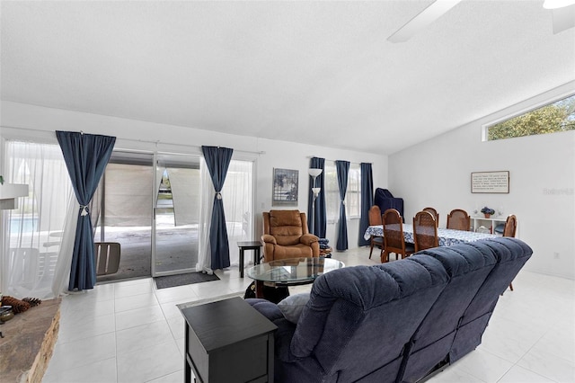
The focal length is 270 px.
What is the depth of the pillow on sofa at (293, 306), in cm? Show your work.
Opposite edges: (308, 292), (292, 323)
Real span ~ 18.2 cm
Span in the image = sqrt((308 - 292)**2 + (323 - 292)**2) = 35 px
Distance = focal length * real span / span in the image = 270 * 18.2 / 35 = 140.4 cm
